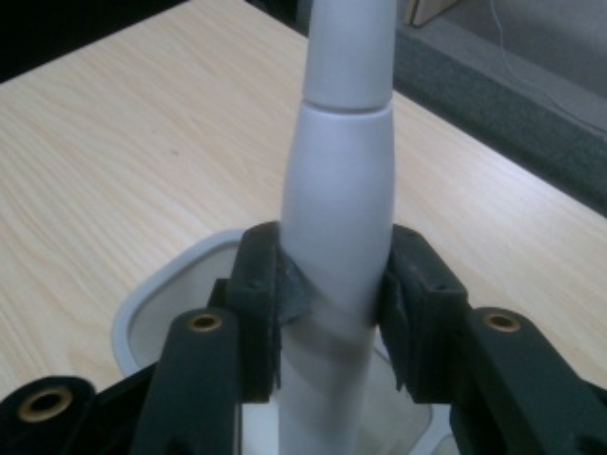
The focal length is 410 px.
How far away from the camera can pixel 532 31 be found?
1423mm

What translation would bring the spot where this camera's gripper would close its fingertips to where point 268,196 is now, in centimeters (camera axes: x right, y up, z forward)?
(-3.3, 3.1, 21.1)

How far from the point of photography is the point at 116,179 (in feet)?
1.06

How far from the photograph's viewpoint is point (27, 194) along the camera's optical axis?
31.2cm

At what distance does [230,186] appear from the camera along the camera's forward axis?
1.072 ft

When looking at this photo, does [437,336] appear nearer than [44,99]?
Yes

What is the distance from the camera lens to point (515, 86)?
1.27 meters

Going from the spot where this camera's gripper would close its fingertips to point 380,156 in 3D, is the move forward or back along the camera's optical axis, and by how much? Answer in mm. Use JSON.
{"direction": "back", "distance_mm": 33}

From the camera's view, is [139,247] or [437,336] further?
[139,247]

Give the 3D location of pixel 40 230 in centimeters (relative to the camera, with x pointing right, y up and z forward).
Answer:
(-19.4, -0.2, 29.6)

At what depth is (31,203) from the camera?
0.31 meters

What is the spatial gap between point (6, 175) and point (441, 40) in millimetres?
1382

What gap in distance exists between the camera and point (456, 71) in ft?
4.33

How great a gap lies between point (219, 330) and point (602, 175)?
4.612 ft

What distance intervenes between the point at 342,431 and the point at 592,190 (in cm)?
136.9

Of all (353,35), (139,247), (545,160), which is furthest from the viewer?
(545,160)

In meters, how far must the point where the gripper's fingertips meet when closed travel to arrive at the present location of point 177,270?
0.08

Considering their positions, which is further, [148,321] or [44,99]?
[44,99]

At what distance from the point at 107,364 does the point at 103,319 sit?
0.03 m

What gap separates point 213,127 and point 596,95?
1357mm

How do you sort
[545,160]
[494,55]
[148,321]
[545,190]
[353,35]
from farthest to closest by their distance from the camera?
[494,55]
[545,160]
[545,190]
[148,321]
[353,35]

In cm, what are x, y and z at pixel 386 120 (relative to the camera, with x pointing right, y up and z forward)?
(1.6, 2.0, 7.9)

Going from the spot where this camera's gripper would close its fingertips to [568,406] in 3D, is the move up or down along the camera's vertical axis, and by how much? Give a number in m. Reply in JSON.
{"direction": "down", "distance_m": 0.016}

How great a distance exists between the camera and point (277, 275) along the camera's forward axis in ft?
0.27

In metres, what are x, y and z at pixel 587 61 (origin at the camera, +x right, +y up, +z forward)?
(0.909, 0.533, 1.346)

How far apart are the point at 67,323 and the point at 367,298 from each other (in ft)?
0.80

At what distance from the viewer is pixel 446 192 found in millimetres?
335
